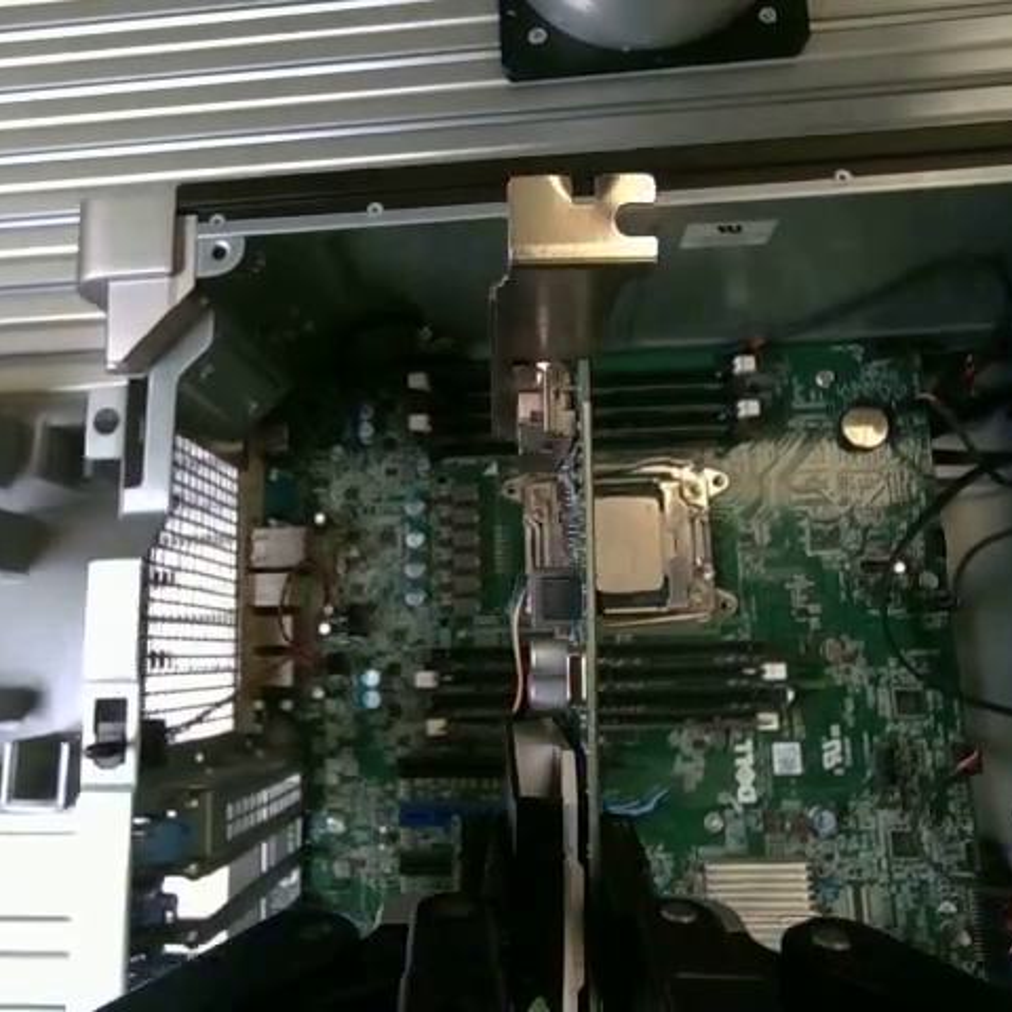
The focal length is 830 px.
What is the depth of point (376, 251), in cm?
27.3
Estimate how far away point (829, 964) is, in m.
0.091
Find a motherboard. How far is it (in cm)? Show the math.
Pixel: (774, 757)
Edge pixels: (259, 684), (952, 654)
Size in the image = √((952 - 259)² + (684 - 654)²) = 694 px
True size ≈ 30.3 cm
Distance = focal length · true size / size in the image = 830 · 30.3 / 694 = 36.2 cm
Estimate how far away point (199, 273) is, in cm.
25.7
